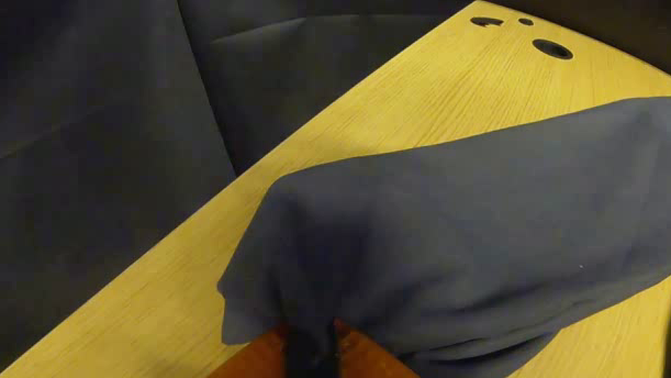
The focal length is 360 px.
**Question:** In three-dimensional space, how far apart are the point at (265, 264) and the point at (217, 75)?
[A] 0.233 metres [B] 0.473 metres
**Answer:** B

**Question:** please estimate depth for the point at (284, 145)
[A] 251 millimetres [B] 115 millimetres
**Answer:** A

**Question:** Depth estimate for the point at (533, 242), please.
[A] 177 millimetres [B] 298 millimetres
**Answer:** A

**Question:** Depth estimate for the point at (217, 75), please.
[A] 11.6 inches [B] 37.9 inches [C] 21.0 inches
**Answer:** C

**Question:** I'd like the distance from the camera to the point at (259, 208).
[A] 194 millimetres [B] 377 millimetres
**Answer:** A

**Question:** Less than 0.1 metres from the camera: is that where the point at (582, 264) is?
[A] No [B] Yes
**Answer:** A

